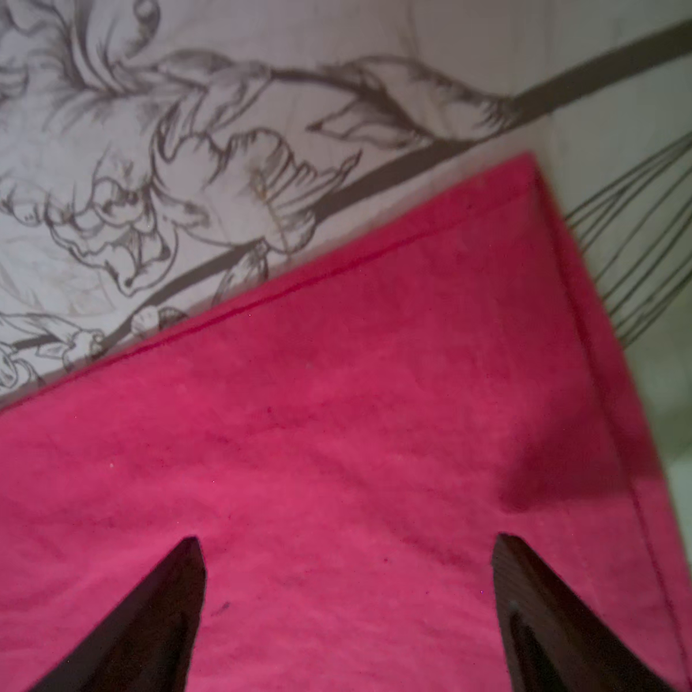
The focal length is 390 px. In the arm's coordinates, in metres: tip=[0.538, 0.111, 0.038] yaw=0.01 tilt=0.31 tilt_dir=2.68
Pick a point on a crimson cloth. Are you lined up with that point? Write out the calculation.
Crimson cloth: pixel (396, 407)
Where the gripper would land: (373, 499)
Offset right in the picture ≈ 0.005 m
Offset up in the picture ≈ 0.030 m
Picture right, in the arm's axes = (cos(yaw), sin(yaw)) = (cos(0.01), sin(0.01)) = (1.000, 0.010)
Picture up, in the arm's axes = (-sin(yaw), cos(yaw)) = (-0.010, 1.000)
Move = offset right × picture right + offset up × picture up = 0.005 × (1.000, 0.010) + 0.030 × (-0.010, 1.000) = (0.005, 0.030) m
Goal = tip + move = (0.538, 0.111) + (0.005, 0.030) = (0.543, 0.141) m
Length of the move = √(0.005² + 0.030²) = 0.030 m
Lined up (within 0.02 m)? 0.030 ≥ 0.02, so no
